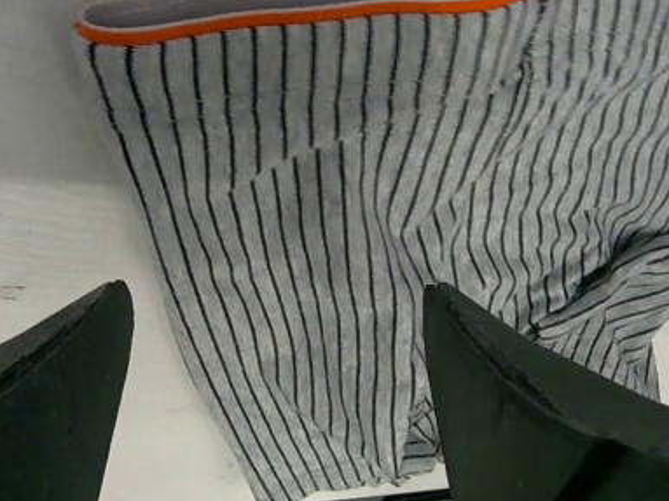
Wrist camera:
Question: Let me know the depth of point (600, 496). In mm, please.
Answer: 64 millimetres

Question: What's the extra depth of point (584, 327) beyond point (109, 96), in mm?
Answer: 133 millimetres

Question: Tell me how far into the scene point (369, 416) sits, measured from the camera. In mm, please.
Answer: 273 millimetres

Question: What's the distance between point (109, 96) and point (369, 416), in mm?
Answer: 175 millimetres

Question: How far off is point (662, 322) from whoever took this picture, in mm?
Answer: 290 millimetres

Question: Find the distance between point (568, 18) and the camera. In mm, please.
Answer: 174 millimetres

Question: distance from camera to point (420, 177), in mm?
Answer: 196 millimetres

